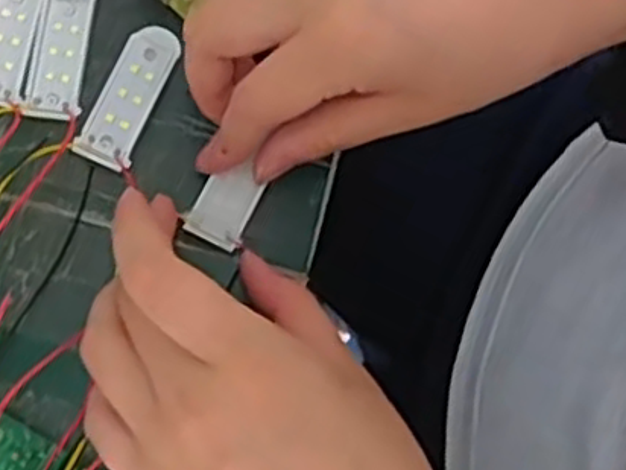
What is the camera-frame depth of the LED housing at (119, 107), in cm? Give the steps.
Edge pixels: (164, 27), (95, 163)
Real size parallel to the image plane: about 5.7 cm
Size in the image = sqrt((164 - 95)^2 + (163 - 27)^2) = 153 px
Focal length: about 910 px
Depth = focal length * real size / size in the image = 910 * 5.7 / 153 = 33.9 cm
